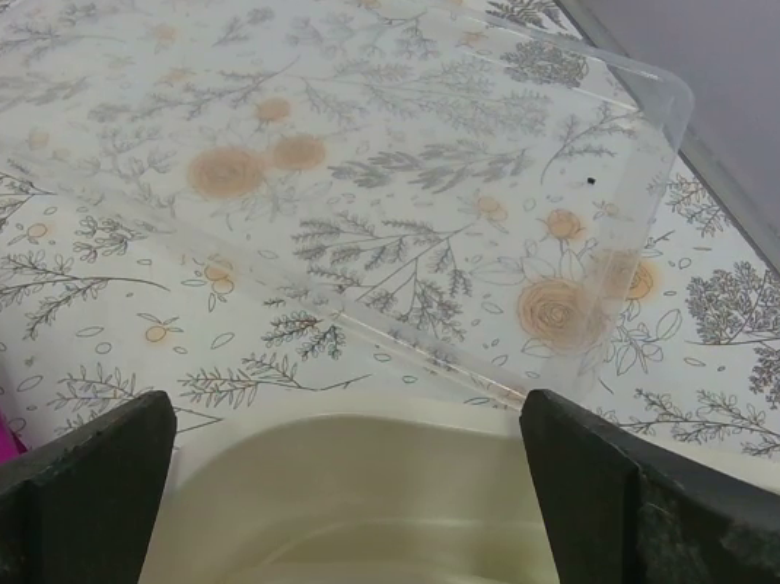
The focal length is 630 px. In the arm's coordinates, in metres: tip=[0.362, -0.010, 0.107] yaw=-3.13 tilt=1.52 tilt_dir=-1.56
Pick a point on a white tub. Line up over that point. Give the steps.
White tub: pixel (344, 409)
Going straight down, the gripper lands at: (347, 449)
Error right in the image ≈ -0.001 m
Error up in the image ≈ 0.006 m
Image right, in the arm's axes = (cos(yaw), sin(yaw)) = (cos(-3.13), sin(-3.13)) = (-1.000, -0.012)
Image up, in the arm's axes = (-sin(yaw), cos(yaw)) = (0.012, -1.000)
Move = error right × image right + error up × image up = -0.001 × (-1.000, -0.012) + 0.006 × (0.012, -1.000) = (0.001, -0.006) m
Goal = tip + move = (0.362, -0.010) + (0.001, -0.006) = (0.363, -0.016) m
Distance to move = √(0.001² + (-0.006)²) = 0.006 m
Lined up to begin with (within 0.02 m)? 0.006 < 0.02, so yes
